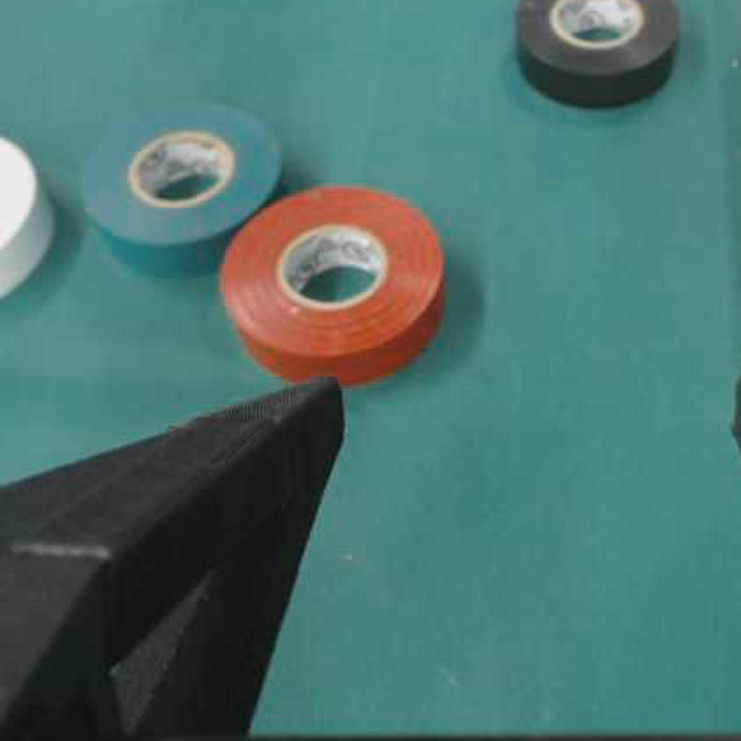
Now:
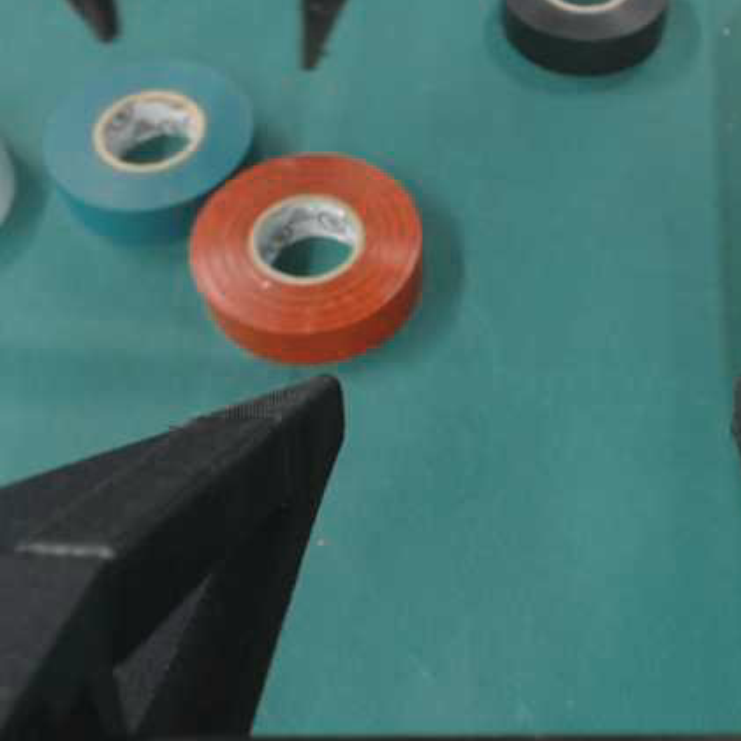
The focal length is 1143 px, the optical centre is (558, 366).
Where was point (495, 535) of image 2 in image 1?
[519, 547]
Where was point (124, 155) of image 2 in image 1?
[157, 193]
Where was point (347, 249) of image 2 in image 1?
[372, 276]
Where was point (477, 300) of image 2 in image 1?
[498, 322]
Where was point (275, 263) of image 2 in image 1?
[303, 290]
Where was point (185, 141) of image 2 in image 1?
[215, 179]
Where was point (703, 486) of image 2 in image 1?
[721, 496]
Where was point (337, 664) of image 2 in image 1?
[366, 673]
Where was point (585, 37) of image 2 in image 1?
[597, 71]
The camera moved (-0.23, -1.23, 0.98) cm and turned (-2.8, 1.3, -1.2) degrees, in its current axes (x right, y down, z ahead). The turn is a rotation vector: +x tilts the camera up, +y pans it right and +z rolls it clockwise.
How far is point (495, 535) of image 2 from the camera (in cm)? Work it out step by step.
In image 1: (519, 547)
Lens distortion: small
With the camera's turn undone = (519, 547) rotated by (2.8, -1.3, 1.2) degrees = (490, 489)
Parallax in y = 489 - 535 = -46 px
Pixels from centre = 489 - 366 = 123 px
Depth = (focal length · move down - pixels from centre · move ahead) / parallax = (1143 · (-1.23) - 123 · 0.98) / (-46) = (-1405.89 - 120.54) / (-46) = -1526.43 / (-46) = 33.2 cm
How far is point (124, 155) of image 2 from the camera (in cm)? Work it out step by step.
In image 1: (157, 193)
Lens distortion: small
With the camera's turn undone = (157, 193) rotated by (2.8, -1.3, 1.2) degrees = (128, 125)
Parallax in y = 125 - 155 = -30 px
Pixels from centre = 125 - 366 = -241 px
Depth = (focal length · move down - pixels from centre · move ahead) / parallax = (1143 · (-1.23) - (-241) · 0.98) / (-30) = (-1405.89 - (-236.18)) / (-30) = -1169.71 / (-30) = 39.0 cm
